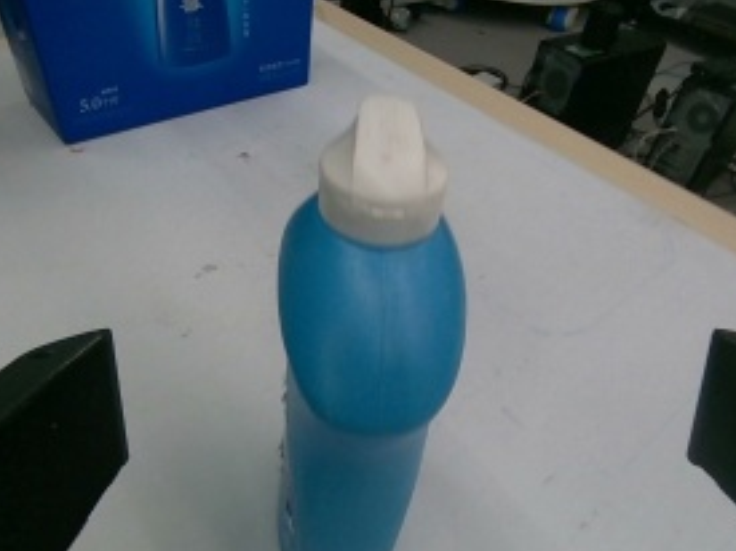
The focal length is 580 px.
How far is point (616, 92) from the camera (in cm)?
158.9
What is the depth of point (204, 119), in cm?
52.2
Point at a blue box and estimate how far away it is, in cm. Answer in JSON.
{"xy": [129, 60], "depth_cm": 46.2}
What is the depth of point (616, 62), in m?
1.505
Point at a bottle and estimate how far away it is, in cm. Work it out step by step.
Position in the image: (370, 271)
Edge pixels: (287, 351), (461, 351)
Size in pixels = 461 - 287 = 174 px
Physical size ≈ 4.4 cm
Distance from the camera = focal length × physical size / size in pixels = 580 × 4.4 / 174 = 14.7 cm
